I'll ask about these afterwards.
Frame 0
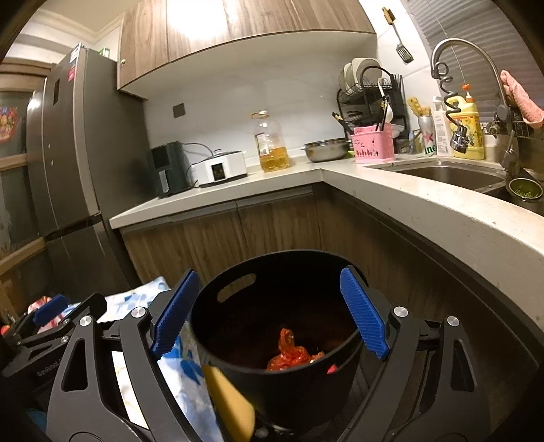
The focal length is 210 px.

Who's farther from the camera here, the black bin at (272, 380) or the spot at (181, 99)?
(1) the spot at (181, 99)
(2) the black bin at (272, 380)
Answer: 1
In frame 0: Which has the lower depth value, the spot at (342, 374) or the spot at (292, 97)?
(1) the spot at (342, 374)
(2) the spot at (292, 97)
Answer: 1
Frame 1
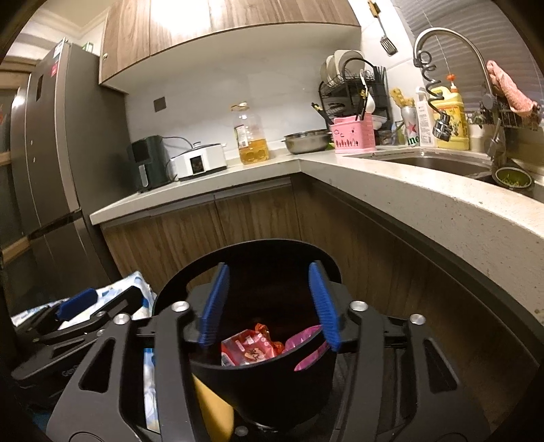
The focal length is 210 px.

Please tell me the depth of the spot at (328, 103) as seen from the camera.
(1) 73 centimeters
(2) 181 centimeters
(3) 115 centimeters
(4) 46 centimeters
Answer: 3
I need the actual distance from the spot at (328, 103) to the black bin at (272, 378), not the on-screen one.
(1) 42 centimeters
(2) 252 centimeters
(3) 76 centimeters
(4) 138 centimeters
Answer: 4
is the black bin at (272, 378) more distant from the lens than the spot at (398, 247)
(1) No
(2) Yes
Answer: 1
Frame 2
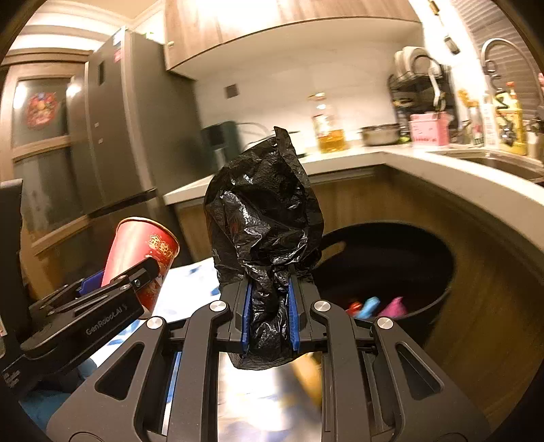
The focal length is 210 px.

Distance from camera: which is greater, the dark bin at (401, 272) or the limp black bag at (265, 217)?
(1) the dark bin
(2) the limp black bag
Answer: 1
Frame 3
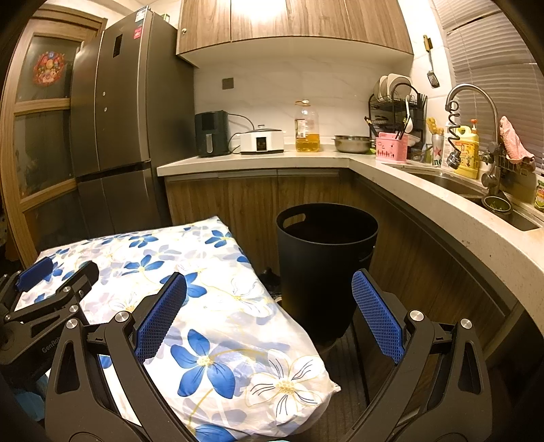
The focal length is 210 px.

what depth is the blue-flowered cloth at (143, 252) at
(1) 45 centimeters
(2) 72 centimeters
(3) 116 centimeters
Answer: 1
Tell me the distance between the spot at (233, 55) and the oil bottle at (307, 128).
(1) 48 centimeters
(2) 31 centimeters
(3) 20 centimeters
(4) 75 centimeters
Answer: 4
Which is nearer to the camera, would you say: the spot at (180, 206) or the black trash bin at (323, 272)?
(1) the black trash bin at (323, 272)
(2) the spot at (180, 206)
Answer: 1
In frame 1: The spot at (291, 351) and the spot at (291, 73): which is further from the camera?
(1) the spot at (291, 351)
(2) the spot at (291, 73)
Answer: 2
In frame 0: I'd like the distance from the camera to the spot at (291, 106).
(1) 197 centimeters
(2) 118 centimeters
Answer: 2
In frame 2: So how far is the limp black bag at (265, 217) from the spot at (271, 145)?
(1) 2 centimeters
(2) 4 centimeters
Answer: 2
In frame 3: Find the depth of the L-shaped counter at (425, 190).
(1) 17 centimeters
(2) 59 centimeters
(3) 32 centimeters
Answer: 3
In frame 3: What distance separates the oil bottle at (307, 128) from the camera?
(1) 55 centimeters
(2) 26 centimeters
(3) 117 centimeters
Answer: 3
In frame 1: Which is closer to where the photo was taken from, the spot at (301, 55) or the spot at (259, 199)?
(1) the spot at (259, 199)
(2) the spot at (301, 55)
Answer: 1
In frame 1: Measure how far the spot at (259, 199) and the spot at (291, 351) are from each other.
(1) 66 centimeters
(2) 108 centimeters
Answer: 1
